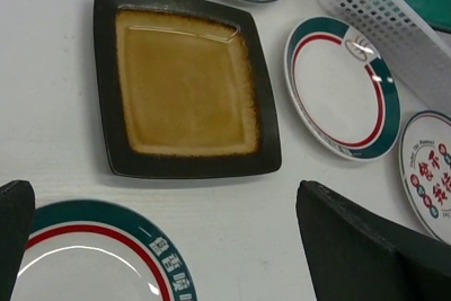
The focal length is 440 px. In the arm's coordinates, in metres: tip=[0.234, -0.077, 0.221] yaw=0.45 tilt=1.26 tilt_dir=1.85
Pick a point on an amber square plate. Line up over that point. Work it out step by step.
Amber square plate: pixel (186, 95)
Spot straight below the gripper: (40, 249)
Offset right in the image ≈ 0.131 m
Offset up in the image ≈ 0.160 m
Image right, in the arm's axes = (cos(yaw), sin(yaw)) = (cos(0.45), sin(0.45)) = (0.900, 0.435)
Image up, in the arm's axes = (-sin(yaw), cos(yaw)) = (-0.435, 0.900)
Move = offset right × image right + offset up × image up = 0.131 × (0.900, 0.435) + 0.160 × (-0.435, 0.900) = (0.048, 0.201) m
Goal = tip + move = (0.234, -0.077) + (0.048, 0.201) = (0.282, 0.124) m
Distance to move = √(0.048² + 0.201²) = 0.207 m
Lined up already (within 0.02 m)? 0.207 ≥ 0.02, so no
